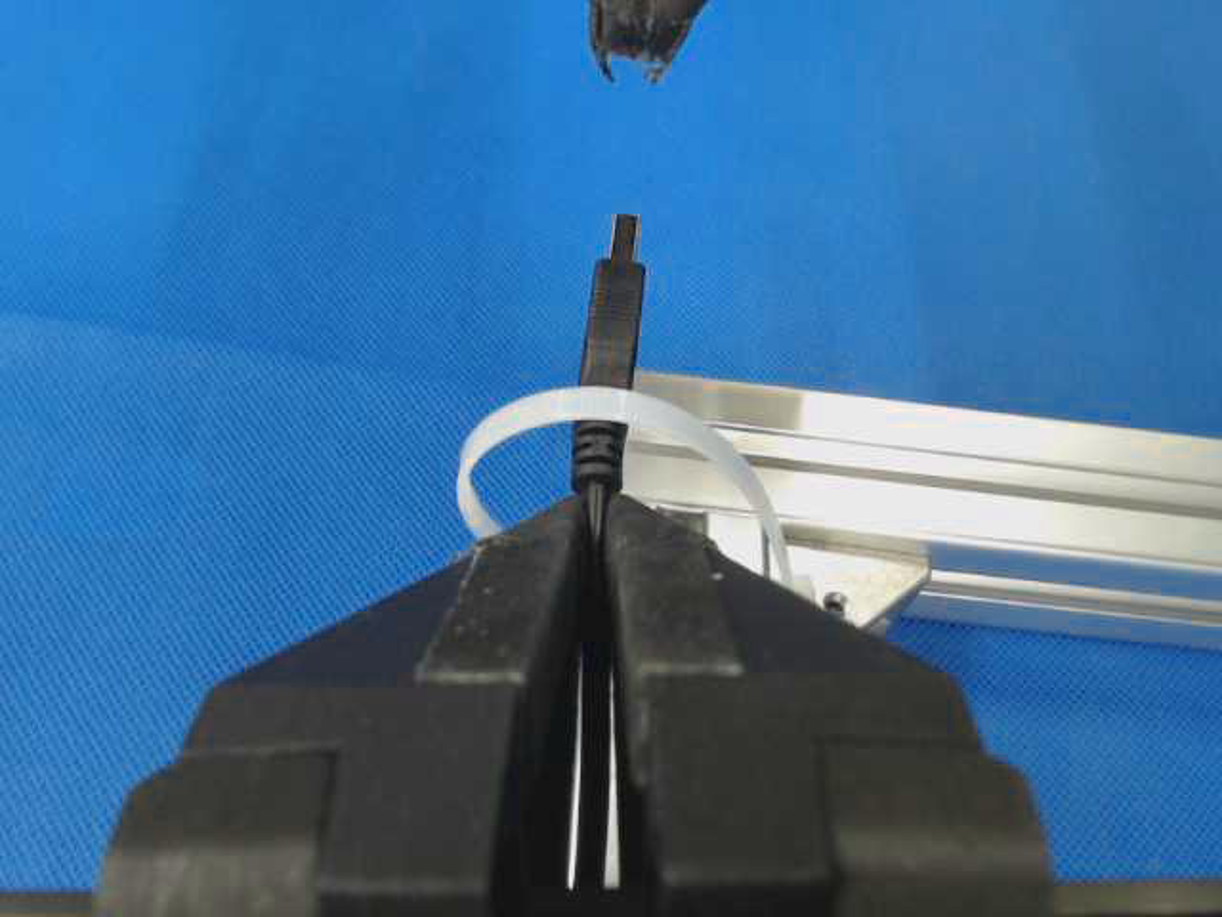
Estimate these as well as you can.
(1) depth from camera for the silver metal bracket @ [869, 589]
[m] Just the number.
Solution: 0.208
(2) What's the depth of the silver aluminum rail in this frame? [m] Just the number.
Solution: 0.212
